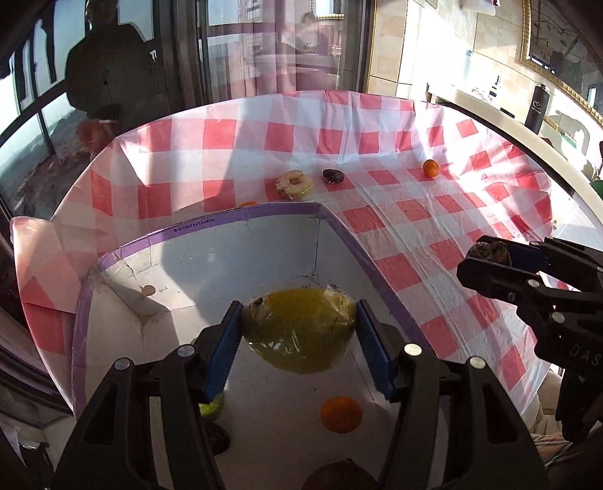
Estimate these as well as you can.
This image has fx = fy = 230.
Find the difference in distance from the camera, pixel <319, 86> versus pixel <246, 214>. Answer in cm.
41.0 cm
Find the difference in distance from the camera, pixel <215, 279> versus pixel <111, 335>. Answer in cm.
8.9 cm
Q: distance between pixel <441, 116> and pixel <488, 249> (cm)?
57.9 cm
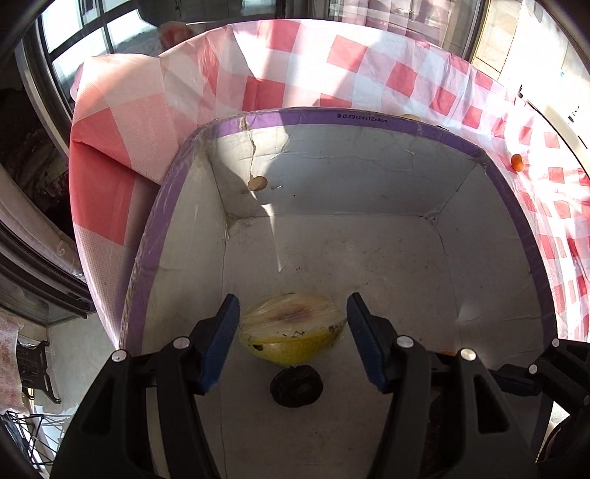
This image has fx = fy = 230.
Find the difference in distance from the camera, pixel <250, 359> versus pixel <291, 404>. Answer in cm.
3.4 cm
Find the difference in distance from the camera, pixel <434, 294> versus pixel <269, 425>. Answer in cm.
5.5 cm
Q: distance between pixel <434, 294> and pixel <291, 404> (cm)?
17.4 cm
